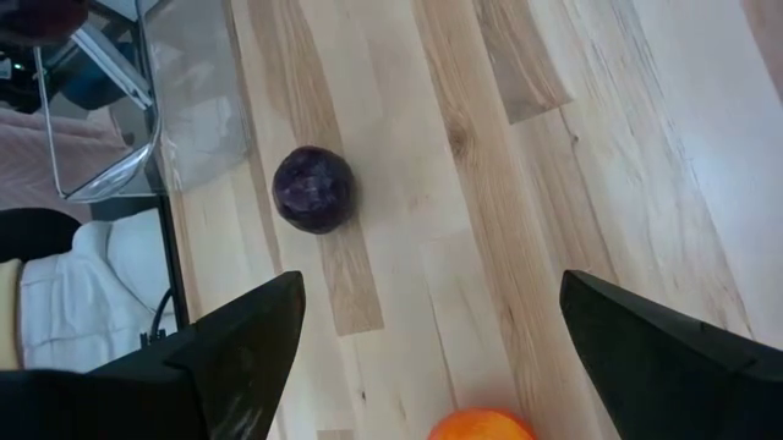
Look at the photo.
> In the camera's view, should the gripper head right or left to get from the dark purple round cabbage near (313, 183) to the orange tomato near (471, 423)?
Right.
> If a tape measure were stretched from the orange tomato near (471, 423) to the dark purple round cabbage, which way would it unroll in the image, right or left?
Left.
